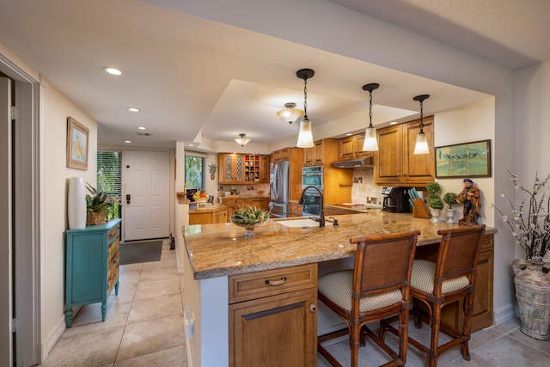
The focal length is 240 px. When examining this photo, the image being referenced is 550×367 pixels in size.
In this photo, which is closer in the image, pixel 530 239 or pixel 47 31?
pixel 47 31

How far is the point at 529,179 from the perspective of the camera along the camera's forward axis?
7.32 ft

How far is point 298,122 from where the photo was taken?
4.10 meters

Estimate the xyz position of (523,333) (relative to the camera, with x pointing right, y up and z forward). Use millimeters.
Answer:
(2157, -1296, 2123)

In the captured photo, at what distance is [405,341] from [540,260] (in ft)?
5.14

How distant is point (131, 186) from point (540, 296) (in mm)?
6284

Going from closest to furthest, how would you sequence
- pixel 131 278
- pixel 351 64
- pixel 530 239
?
pixel 351 64 → pixel 530 239 → pixel 131 278

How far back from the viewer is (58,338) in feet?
6.72

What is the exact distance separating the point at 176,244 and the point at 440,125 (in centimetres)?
404

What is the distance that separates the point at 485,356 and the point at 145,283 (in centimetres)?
354

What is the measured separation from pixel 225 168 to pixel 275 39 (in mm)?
4965

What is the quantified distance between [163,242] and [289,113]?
4.09 metres

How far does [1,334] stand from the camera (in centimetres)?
167

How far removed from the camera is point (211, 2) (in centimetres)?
112

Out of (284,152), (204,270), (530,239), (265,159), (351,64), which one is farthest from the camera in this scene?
(265,159)

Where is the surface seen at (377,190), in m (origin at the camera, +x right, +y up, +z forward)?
(1.63, -0.11, 3.90)

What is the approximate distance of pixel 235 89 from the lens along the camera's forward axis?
271 centimetres

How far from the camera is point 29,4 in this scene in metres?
1.05

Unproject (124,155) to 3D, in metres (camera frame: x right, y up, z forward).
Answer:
(-3.21, 0.58, 5.21)

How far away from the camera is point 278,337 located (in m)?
1.26

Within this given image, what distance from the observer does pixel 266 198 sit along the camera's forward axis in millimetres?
6406

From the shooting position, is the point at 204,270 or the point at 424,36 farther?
the point at 424,36

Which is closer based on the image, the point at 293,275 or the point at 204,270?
the point at 204,270
